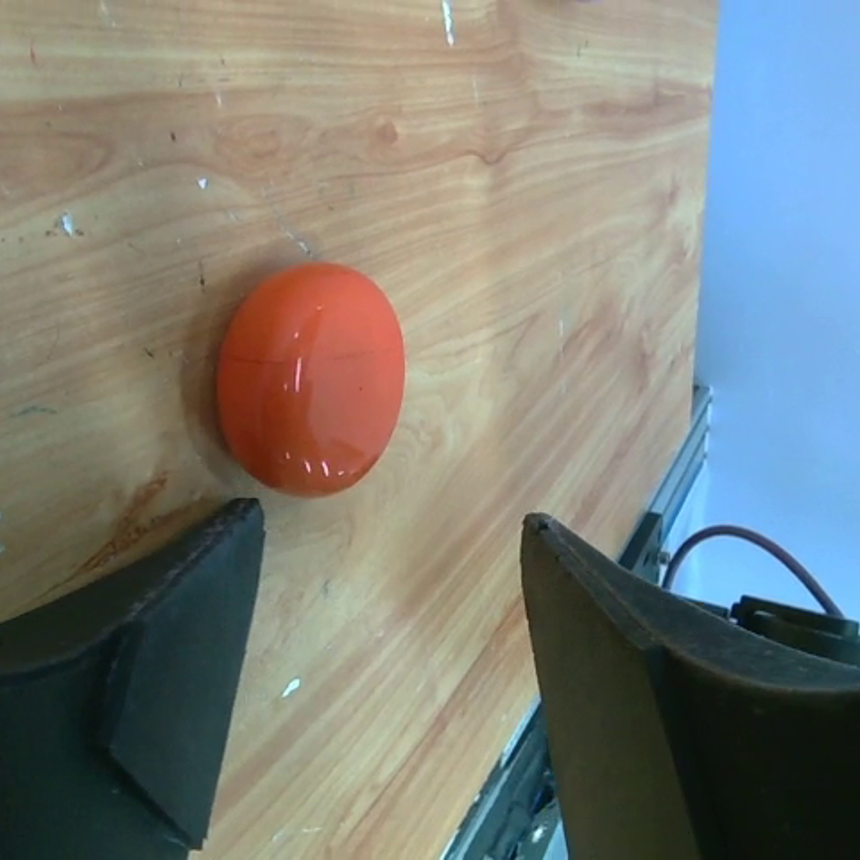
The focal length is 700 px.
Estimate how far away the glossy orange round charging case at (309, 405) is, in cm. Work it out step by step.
Physical size ≈ 4.7 cm
Endpoints: (309, 264), (309, 495)
Size in the image = 495 − 264 = 231 px
Depth = focal length × physical size / size in the image = 700 × 4.7 / 231 = 14.2 cm
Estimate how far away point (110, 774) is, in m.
0.08
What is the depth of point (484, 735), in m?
0.29
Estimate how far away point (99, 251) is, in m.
0.11
